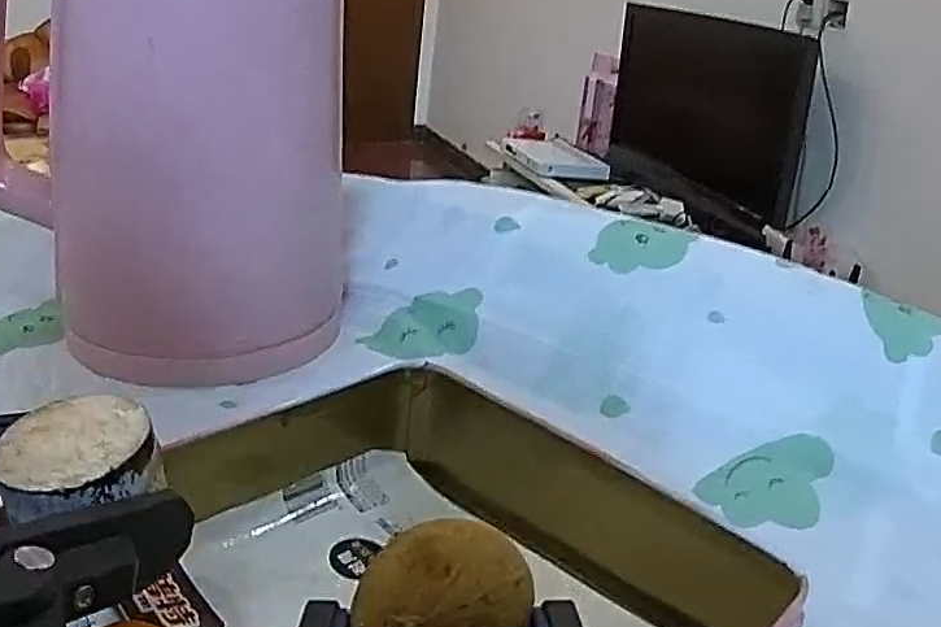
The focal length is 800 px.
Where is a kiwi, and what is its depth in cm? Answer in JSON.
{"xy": [440, 612], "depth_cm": 11.0}
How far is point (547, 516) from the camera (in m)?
0.250
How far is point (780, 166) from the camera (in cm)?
153.7
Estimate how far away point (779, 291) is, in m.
0.340
